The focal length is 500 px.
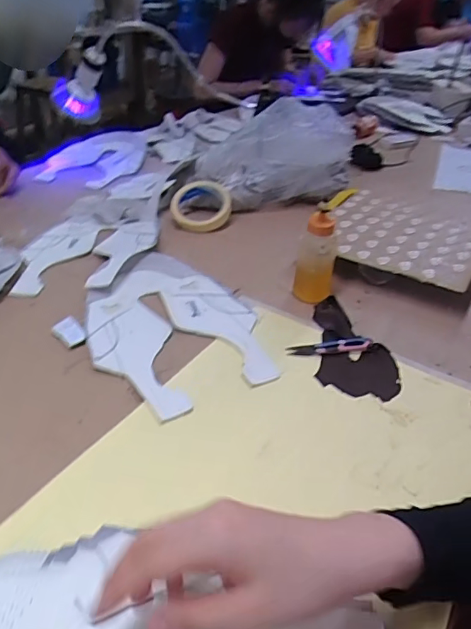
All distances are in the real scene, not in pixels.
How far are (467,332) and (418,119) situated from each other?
1204 mm

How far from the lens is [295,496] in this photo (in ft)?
1.404

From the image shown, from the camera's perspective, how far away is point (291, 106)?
0.879 m

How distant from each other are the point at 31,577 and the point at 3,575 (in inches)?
0.74

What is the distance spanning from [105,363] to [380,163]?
0.968 m

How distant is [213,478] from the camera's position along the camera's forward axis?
436 millimetres

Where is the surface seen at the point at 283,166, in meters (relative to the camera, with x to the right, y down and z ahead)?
(0.084, -0.258, 0.864)

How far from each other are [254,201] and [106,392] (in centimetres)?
49.6

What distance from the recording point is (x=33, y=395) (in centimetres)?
49.5

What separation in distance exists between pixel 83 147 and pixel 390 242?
27.15 inches

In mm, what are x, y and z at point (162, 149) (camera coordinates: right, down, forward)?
(-177, -400, 1206)

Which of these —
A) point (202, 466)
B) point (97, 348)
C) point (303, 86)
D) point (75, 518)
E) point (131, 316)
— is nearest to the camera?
point (75, 518)

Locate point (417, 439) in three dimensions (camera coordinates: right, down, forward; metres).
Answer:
(0.176, 0.121, 0.481)

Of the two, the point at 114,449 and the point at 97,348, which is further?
the point at 97,348

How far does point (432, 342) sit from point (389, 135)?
1.040 m

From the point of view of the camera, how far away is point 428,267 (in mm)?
670

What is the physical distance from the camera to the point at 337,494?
0.431 meters

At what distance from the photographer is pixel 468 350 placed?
592mm

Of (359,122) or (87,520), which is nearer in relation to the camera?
(87,520)

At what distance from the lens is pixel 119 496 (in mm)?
416

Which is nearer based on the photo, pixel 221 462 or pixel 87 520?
pixel 87 520

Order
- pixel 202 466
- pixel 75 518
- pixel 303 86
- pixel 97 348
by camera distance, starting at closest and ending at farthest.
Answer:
1. pixel 75 518
2. pixel 202 466
3. pixel 97 348
4. pixel 303 86

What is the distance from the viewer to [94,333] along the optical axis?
575 mm
